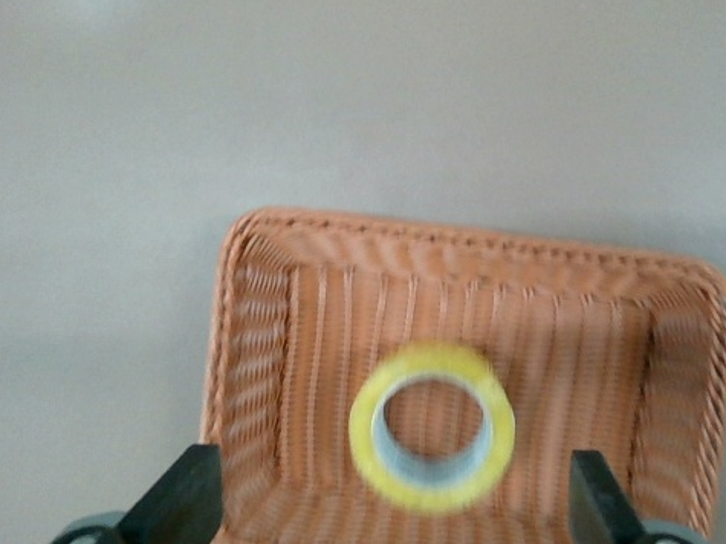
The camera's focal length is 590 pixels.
> The distance from the gripper fingertips to the basket near 249,346 is what? Round it.
29 centimetres
